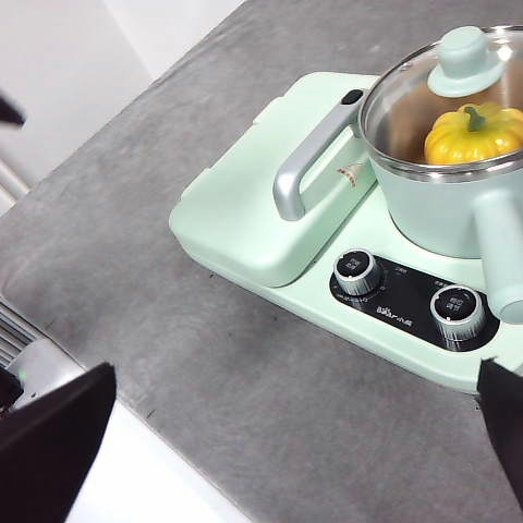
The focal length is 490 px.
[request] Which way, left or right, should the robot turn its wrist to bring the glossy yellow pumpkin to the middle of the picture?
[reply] right
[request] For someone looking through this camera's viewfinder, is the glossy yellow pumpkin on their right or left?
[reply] right
